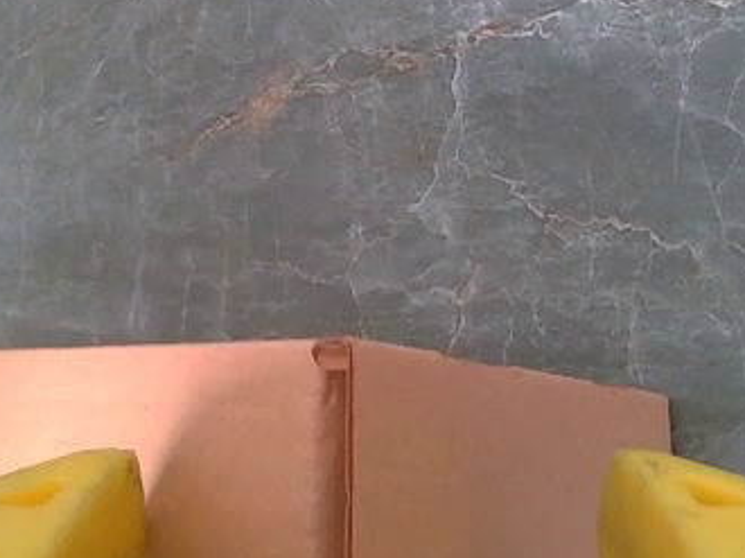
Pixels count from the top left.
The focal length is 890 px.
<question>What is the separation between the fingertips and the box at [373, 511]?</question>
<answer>about 7 millimeters</answer>
